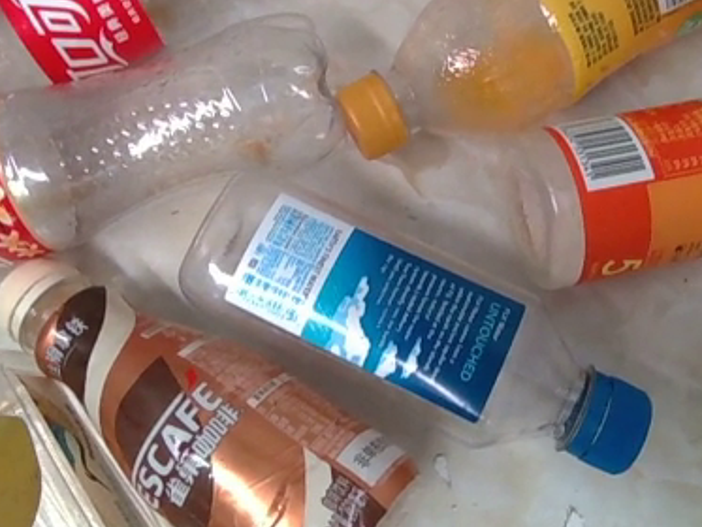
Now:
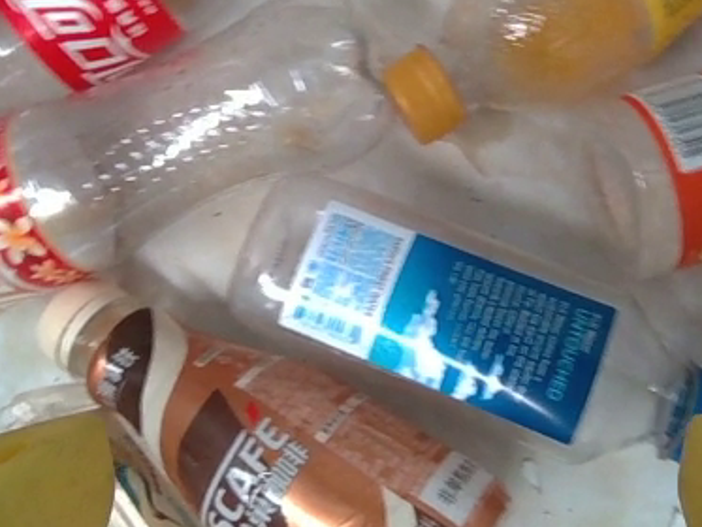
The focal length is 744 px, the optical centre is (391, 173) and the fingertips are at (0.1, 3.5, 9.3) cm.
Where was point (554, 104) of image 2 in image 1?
[486, 133]
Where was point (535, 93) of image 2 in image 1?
[470, 121]
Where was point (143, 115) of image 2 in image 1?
[120, 107]
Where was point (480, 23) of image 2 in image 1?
[427, 54]
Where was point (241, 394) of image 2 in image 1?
[183, 361]
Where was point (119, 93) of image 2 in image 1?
[100, 86]
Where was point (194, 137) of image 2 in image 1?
[163, 130]
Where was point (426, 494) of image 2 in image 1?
[343, 456]
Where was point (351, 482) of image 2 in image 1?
[275, 444]
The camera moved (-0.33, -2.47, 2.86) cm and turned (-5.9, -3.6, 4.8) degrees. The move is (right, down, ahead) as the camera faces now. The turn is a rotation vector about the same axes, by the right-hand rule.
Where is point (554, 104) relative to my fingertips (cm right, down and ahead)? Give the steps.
Match in image 1: (486, 133)
Lens distortion: small
Corrected for the turn = (486, 133) rotated by (5.9, 3.6, -4.8) degrees = (528, 45)
Shift in y = 45 - 104 = -59 px
Pixels from centre = 45 - 173 = -128 px
Depth = (focal length × move down - pixels from centre × move ahead) / shift = (744 × (-2.47) - (-128) × 2.86) / (-59) = (-1837.68 - (-366.08)) / (-59) = -1471.6 / (-59) = 24.9 cm
Right of the camera = (x - centre x) × depth / focal length = (554 - 391) × 24.9 / 744 = 5.5 cm
Down from the camera = (y - centre y) × depth / focal length = (104 - 173) × 24.9 / 744 = -2.3 cm
Offset = (right, down, depth) - fingertips = (5.5, -2.3, 24.9) - (0.1, 3.5, 9.3) = (5.4, -5.8, 15.6) cm
Between the fingers? no
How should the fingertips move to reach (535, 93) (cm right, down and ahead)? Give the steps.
Match in image 1: (470, 121)
Lens distortion: small
Corrected for the turn = (470, 121) rotated by (5.9, 3.6, -4.8) degrees = (511, 34)
Shift in y = 34 - 93 = -59 px
Pixels from centre = 34 - 173 = -139 px
Depth = (focal length × move down - pixels from centre × move ahead) / shift = (744 × (-2.47) - (-139) × 2.86) / (-59) = (-1837.68 - (-397.54)) / (-59) = -1440.14 / (-59) = 24.4 cm
Right of the camera = (x - centre x) × depth / focal length = (535 - 391) × 24.4 / 744 = 4.7 cm
Down from the camera = (y - centre y) × depth / focal length = (93 - 173) × 24.4 / 744 = -2.6 cm
Offset = (right, down, depth) - fingertips = (4.7, -2.6, 24.4) - (0.1, 3.5, 9.3) = (4.6, -6.1, 15.1) cm
Between the fingers? no
